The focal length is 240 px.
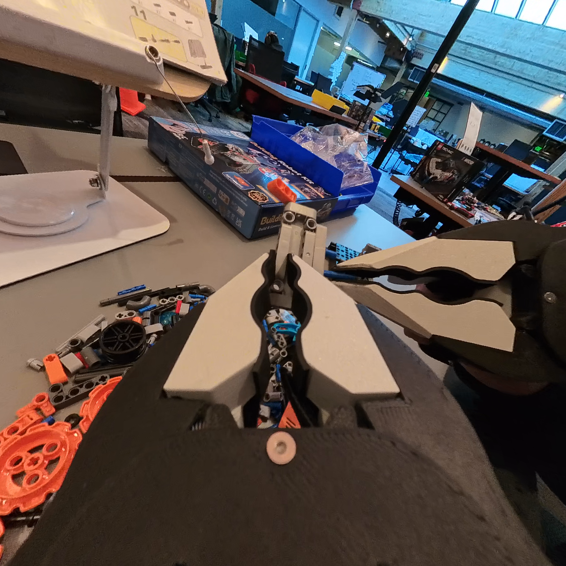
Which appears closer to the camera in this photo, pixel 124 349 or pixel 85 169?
pixel 124 349

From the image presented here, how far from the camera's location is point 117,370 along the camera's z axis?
17.9cm

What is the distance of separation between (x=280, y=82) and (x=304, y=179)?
3.192 meters

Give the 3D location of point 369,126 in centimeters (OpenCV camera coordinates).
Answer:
(116.6, -211.6, 320.1)

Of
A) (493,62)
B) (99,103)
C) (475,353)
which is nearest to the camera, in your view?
(475,353)

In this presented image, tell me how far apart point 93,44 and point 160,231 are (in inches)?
6.89

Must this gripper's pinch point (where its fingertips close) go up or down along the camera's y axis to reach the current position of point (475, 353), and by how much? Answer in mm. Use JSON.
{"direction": "down", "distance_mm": 54}

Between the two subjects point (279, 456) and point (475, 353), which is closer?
point (279, 456)

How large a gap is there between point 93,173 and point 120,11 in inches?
8.72

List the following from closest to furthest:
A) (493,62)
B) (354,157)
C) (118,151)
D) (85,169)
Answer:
(85,169)
(118,151)
(354,157)
(493,62)

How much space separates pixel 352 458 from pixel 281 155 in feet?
1.942

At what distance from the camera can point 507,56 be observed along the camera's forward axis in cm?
466.4

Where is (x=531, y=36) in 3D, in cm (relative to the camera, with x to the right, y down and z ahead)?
(454.3, -450.6, 433.9)

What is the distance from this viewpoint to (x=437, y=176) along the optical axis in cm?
155.6

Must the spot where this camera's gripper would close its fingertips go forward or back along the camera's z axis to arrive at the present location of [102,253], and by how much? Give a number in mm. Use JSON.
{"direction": "forward", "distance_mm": 104}

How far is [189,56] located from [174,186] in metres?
0.208

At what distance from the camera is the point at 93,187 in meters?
0.320

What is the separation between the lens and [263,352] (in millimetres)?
75

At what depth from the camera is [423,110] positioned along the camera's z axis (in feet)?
14.778

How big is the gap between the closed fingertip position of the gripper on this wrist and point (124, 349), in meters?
0.145

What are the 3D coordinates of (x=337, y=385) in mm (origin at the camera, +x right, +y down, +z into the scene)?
(15, 28, 65)

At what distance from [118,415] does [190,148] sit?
437 mm

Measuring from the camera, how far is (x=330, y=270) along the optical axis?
15.5cm

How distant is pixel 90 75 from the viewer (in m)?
0.188

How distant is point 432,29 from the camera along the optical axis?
4.847m

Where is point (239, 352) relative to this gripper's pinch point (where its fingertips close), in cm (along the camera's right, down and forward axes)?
(-1.4, 3.7, -7.7)

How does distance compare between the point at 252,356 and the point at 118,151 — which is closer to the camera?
the point at 252,356
